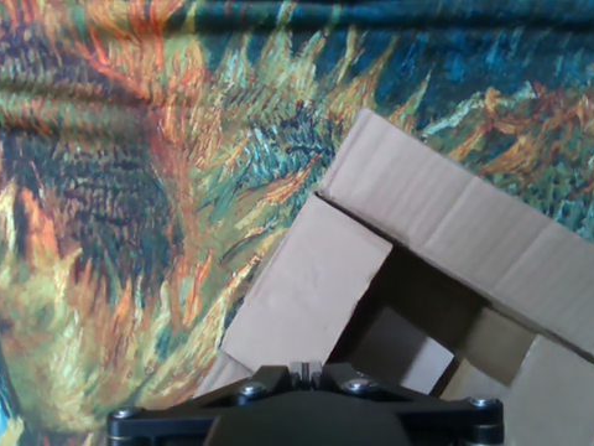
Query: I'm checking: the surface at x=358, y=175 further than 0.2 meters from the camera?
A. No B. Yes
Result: B
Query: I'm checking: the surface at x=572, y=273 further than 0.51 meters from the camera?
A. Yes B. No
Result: B
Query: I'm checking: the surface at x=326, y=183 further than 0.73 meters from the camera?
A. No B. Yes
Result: A
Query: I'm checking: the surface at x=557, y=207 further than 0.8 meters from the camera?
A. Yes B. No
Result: B
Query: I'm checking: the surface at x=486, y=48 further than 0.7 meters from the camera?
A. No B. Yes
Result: A
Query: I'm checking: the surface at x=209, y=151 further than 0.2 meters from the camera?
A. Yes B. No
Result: A
